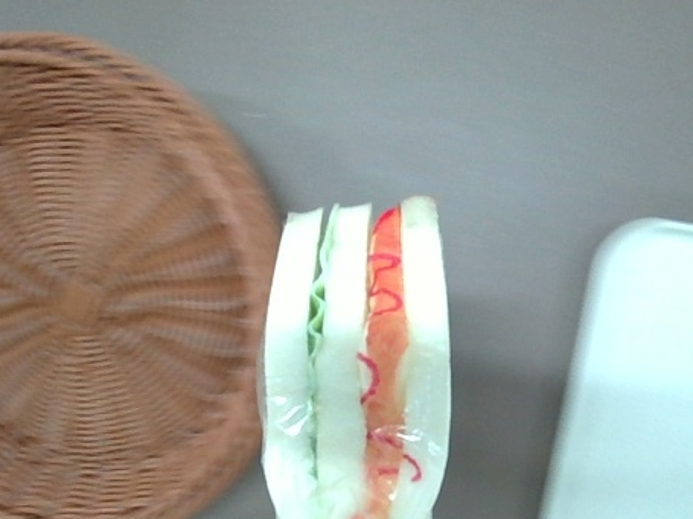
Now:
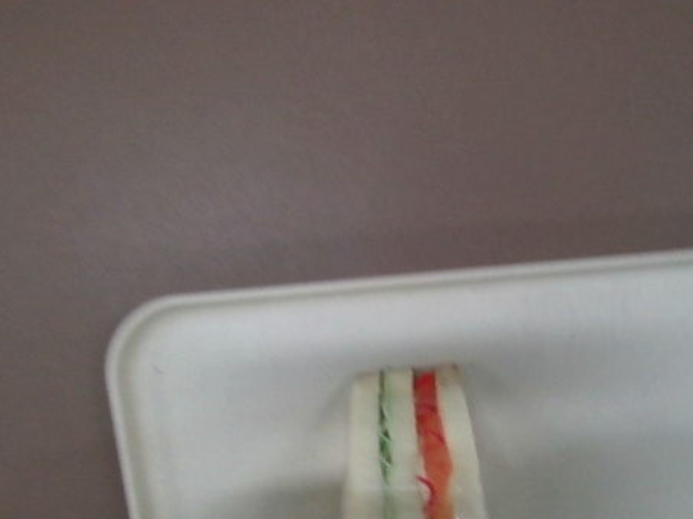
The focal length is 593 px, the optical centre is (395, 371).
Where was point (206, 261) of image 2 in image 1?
[675, 192]
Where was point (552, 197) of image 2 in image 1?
out of view
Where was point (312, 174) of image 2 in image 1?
out of view
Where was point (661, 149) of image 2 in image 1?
out of view
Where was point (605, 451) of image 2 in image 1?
out of view
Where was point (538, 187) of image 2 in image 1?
out of view
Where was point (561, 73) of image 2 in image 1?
out of view
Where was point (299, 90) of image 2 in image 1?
out of view
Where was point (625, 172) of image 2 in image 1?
out of view
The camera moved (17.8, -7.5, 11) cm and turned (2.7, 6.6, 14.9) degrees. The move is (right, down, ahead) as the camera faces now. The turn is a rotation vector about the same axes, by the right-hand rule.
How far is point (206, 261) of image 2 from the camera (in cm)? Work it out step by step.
Same point in image 1: (675, 192)
Lens distortion: small
Without the rotation = (675, 192) rotated by (-2.7, -6.6, -14.9) degrees = (545, 175)
Parallax in x = 545 − 206 = 339 px
Pixels from centre = 545 − 395 = 150 px
Depth = (focal length × move right − pixels from centre × move ahead) / parallax = (593 × 17.8 − 150 × 11) / 339 = (10555.4 − 1650) / 339 = 8905.4 / 339 = 26.3 cm
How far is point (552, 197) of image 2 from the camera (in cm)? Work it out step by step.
Same point in image 1: out of view, so can't triangulate
Depth ≈ 26.6 cm
